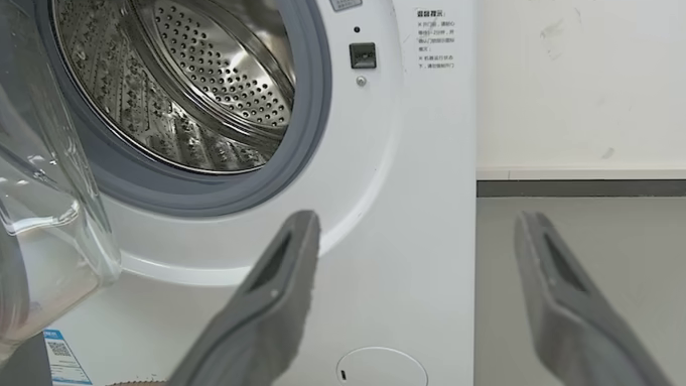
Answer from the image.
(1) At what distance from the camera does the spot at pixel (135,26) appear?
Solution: ~87.6 centimeters
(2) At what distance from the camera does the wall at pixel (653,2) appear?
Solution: ~85.1 centimeters
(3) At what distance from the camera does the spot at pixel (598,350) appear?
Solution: ~7.2 centimeters
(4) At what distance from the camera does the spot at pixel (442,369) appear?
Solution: ~58.6 centimeters
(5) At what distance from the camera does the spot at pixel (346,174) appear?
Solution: ~49.7 centimeters
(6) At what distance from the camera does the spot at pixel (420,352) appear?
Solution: ~57.8 centimeters
